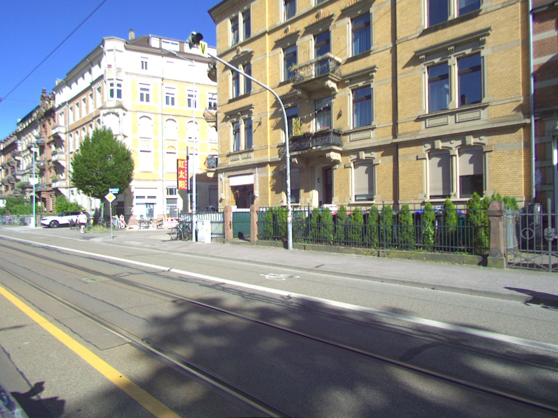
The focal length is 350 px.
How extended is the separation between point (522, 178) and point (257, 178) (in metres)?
13.8

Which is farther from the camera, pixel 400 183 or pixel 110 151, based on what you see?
pixel 110 151

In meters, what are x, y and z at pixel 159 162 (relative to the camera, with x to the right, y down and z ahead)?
(-13.81, -5.25, 39.55)

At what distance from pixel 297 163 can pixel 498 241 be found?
1200 centimetres

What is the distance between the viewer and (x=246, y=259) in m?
11.2

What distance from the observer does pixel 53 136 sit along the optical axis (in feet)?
160

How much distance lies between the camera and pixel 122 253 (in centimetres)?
1378

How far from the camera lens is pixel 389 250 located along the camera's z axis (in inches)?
411

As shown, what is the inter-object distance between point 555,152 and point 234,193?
57.2ft

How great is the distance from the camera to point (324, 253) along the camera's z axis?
11744mm

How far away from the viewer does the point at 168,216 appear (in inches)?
1583

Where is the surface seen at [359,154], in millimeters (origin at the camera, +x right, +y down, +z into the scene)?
(4016, -2633, 17595)

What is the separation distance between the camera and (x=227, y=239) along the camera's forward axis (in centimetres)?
1500

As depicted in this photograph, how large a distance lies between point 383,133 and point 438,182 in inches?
134

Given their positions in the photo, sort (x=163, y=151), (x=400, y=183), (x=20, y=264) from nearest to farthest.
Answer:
1. (x=20, y=264)
2. (x=400, y=183)
3. (x=163, y=151)

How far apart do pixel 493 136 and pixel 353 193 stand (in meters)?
6.46

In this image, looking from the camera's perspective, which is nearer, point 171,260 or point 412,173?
point 171,260

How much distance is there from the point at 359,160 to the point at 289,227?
21.2ft

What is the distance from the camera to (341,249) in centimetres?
1139

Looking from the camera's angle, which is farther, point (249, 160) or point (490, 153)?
point (249, 160)

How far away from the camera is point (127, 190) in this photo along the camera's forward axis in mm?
33344

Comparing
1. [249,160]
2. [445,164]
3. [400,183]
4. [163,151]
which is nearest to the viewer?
[445,164]

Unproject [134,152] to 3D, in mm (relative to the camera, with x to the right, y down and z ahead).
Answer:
(-16286, -6196, 38331)
